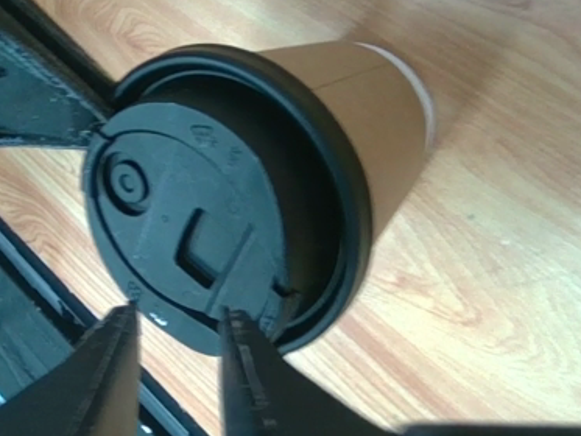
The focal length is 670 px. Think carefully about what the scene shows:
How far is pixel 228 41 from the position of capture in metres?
0.282

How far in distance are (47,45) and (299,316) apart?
0.330 feet

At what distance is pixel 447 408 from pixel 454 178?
0.094 m

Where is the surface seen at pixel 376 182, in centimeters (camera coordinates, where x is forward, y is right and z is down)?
(17.7, 2.1, -0.9)

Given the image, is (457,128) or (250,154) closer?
(250,154)

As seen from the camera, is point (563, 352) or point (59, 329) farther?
point (59, 329)

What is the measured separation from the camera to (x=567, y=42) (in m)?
0.214

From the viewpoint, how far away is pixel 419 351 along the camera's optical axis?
27.4 centimetres

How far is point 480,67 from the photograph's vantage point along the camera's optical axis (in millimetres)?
230

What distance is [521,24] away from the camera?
0.219 m

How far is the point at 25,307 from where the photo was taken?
44.5 cm

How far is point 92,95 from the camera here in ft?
0.594

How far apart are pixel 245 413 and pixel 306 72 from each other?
11.5 centimetres

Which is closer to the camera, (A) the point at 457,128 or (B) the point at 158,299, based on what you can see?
(B) the point at 158,299

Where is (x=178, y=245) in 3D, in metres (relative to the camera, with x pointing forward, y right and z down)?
(0.177, -0.030, 0.007)

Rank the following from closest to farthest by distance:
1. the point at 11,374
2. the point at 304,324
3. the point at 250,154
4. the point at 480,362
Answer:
the point at 250,154
the point at 304,324
the point at 480,362
the point at 11,374

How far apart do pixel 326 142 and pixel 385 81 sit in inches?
2.52

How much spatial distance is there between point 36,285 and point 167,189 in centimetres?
30.6

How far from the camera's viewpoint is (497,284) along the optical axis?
248 millimetres

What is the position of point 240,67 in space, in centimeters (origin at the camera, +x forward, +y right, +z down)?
(16.4, -1.3, -3.6)

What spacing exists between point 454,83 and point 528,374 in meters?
0.106

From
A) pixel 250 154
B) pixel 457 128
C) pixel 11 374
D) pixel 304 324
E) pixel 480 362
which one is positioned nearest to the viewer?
pixel 250 154

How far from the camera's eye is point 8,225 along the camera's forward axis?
43.0cm
